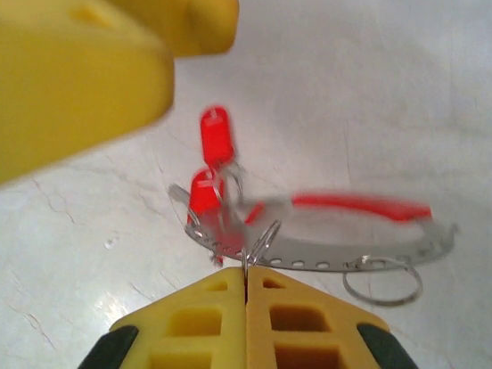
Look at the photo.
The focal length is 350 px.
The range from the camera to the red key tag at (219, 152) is 0.237 m.
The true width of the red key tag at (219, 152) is 0.021 m.
